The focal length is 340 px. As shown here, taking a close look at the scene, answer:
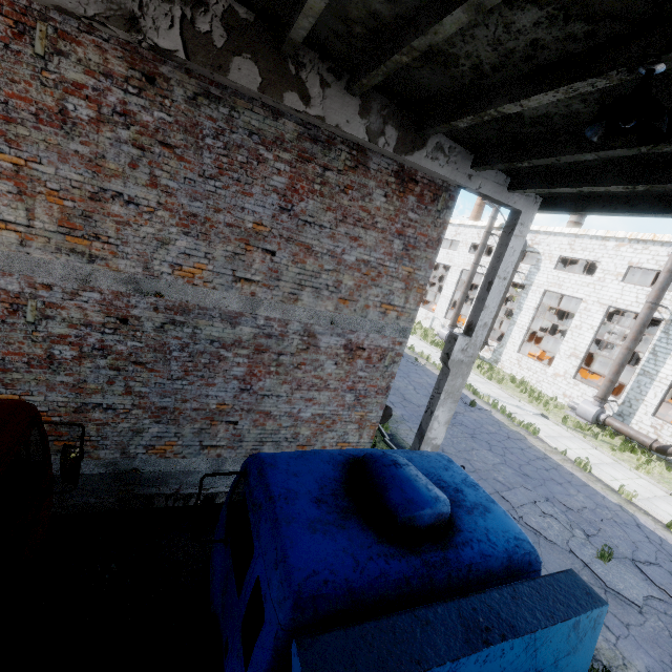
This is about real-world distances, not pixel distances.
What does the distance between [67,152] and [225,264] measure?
8.04 ft

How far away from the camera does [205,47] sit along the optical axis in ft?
13.4

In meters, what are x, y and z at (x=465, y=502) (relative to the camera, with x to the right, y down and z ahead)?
(1.44, 1.85, 3.73)

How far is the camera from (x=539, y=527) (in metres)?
9.52

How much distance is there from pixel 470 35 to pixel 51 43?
195 inches

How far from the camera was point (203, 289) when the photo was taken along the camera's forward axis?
18.9 ft

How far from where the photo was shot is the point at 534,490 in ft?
37.2

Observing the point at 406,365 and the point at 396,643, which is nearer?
the point at 396,643

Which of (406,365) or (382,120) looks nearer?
(382,120)

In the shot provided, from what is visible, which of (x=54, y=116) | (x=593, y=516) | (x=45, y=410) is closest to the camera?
(x=54, y=116)

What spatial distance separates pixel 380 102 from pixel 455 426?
1287cm

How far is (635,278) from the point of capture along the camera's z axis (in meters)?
35.1

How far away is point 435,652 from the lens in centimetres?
217

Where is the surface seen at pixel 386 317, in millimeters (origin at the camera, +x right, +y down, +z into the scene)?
(1108, -400, 7309)

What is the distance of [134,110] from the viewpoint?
4.64 m

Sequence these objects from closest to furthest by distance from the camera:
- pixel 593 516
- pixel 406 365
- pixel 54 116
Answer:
pixel 54 116
pixel 593 516
pixel 406 365

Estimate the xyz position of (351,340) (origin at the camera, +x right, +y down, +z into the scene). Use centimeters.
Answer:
(33, 10, 719)

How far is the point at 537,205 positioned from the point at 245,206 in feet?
18.7

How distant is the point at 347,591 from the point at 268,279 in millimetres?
4824

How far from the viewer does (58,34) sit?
4133mm

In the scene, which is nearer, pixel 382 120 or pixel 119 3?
pixel 119 3

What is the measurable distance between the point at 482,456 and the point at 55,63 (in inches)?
581

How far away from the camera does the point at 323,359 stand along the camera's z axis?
711 cm
